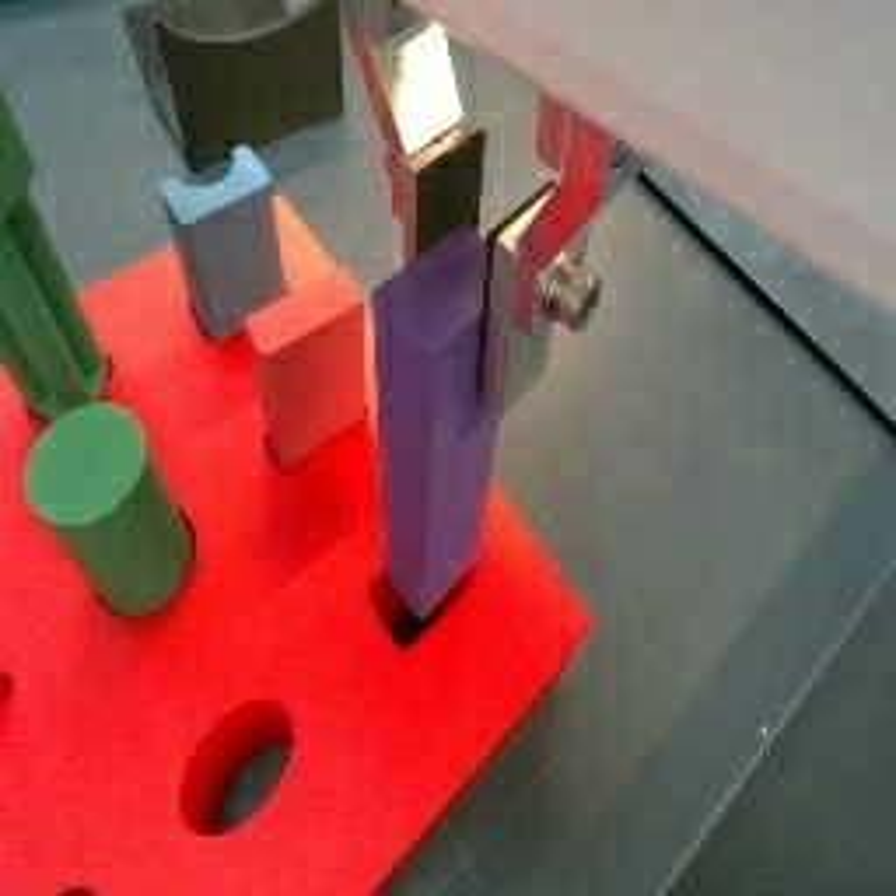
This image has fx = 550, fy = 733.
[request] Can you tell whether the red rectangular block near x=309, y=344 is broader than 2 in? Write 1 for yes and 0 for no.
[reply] 0
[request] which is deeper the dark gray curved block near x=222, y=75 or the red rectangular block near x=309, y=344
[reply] the dark gray curved block
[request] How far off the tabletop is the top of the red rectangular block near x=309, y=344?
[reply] 4.0 in
